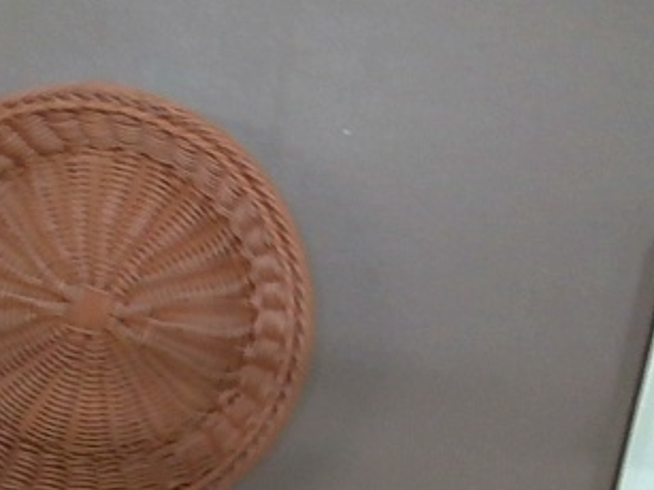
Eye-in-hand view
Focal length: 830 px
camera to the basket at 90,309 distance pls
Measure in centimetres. 56.1 centimetres
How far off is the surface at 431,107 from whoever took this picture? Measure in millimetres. 590 millimetres
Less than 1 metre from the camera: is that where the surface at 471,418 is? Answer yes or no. yes
